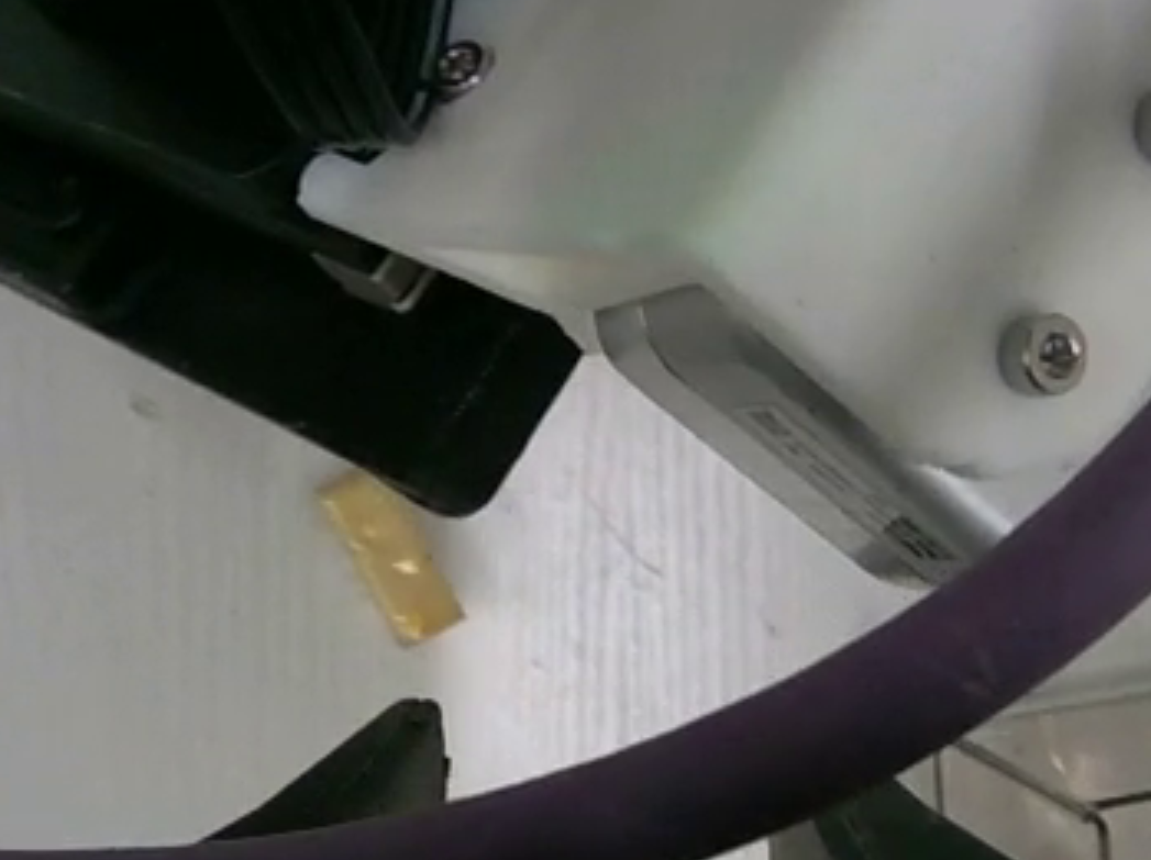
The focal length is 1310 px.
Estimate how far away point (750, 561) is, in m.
0.27
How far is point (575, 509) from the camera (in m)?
0.26
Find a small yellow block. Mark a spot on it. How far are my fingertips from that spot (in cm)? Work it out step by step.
Where the fingertips would meet: pixel (603, 725), depth ≈ 14.9 cm
Small yellow block: pixel (384, 532), depth ≈ 23.2 cm
Forward = object depth − fingertip depth = 23.2 − 14.9 = 8.3 cm
Right of the fingertips ≈ -4.2 cm
Down from the fingertips ≈ -2.4 cm
Straight-line distance = √(forward² + right² + down²) = √(8.3² + (-4.2)² + (-2.4)²) = 9.6 cm
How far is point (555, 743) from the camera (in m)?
0.27
